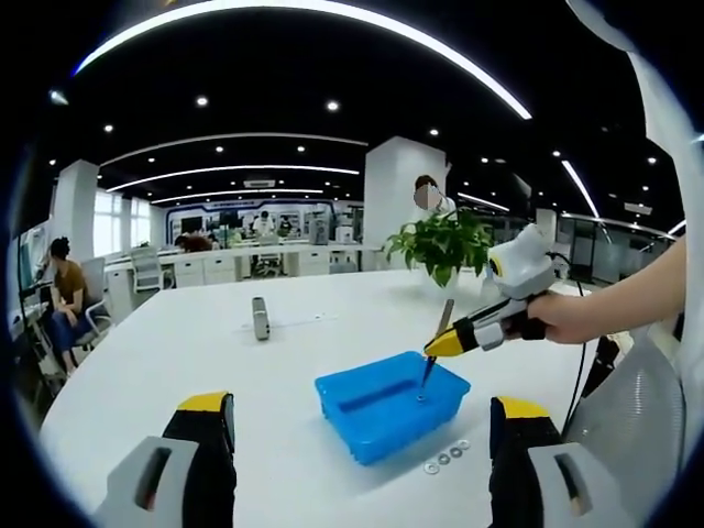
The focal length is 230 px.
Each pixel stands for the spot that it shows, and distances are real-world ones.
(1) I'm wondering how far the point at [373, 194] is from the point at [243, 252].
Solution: 2.10 m
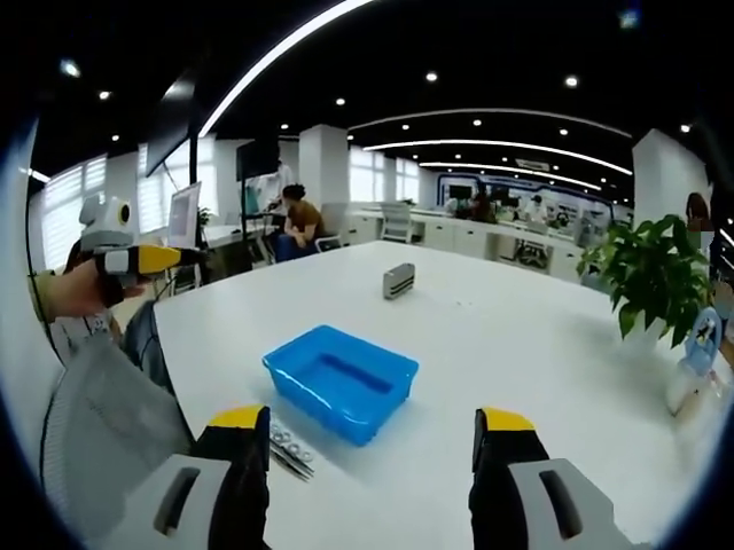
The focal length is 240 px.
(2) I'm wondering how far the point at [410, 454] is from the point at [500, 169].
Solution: 6.24 m
